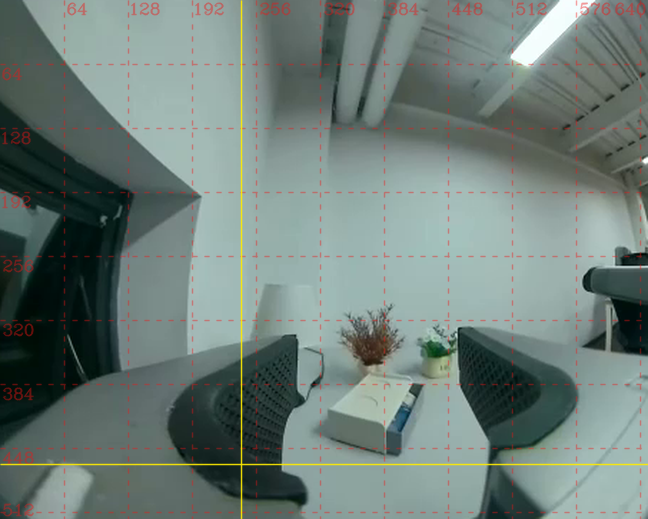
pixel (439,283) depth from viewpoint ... 142.9 centimetres
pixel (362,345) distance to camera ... 70.1 centimetres
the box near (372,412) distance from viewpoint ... 44.3 centimetres
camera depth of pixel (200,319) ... 67.1 centimetres
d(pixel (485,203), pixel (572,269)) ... 143.4 centimetres
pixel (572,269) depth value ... 138.5 centimetres
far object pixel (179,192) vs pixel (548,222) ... pixel (548,222)
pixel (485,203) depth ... 143.2 centimetres
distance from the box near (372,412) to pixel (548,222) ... 241.2 centimetres
